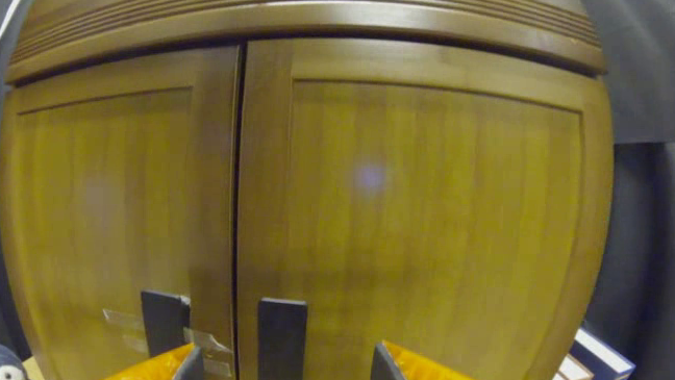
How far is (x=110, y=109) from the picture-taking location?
0.21 m

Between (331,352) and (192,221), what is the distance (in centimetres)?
14.6

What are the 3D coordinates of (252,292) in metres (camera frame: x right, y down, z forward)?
(-0.057, 0.079, 0.213)

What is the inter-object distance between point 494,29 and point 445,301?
0.702 feet

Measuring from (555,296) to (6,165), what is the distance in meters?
0.50

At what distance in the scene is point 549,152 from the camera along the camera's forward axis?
0.20 m

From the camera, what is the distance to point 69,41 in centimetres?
20.2

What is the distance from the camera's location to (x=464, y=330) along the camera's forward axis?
210 millimetres

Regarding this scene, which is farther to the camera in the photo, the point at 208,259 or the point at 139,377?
the point at 208,259

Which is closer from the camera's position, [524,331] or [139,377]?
[139,377]

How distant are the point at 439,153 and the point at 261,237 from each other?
129 mm

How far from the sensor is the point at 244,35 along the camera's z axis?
0.664ft

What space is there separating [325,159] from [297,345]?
13.3cm

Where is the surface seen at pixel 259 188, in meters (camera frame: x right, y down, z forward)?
(-0.049, -0.001, 0.209)

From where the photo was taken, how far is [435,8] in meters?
0.19

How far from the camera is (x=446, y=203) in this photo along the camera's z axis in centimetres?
20.5

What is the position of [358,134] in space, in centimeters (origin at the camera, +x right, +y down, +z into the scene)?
(1.4, -3.9, 20.5)

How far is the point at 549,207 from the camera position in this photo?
0.660 feet

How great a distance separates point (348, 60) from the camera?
20.1 centimetres

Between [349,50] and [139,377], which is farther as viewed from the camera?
[349,50]

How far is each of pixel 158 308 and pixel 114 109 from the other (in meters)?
0.17
